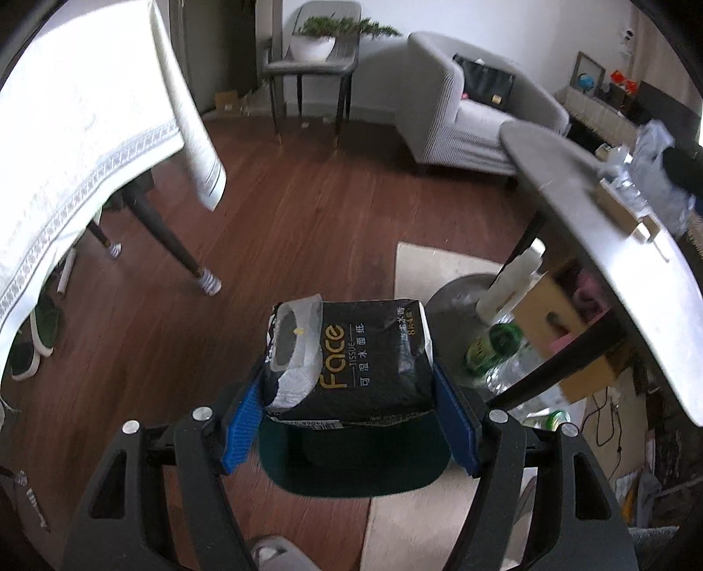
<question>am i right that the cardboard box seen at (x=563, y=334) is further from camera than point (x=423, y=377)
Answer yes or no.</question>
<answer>yes</answer>
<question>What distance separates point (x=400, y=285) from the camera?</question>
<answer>About 72.9 cm.</answer>
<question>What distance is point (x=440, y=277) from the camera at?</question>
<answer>75.7 cm.</answer>
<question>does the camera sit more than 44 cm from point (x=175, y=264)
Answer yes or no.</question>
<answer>yes</answer>
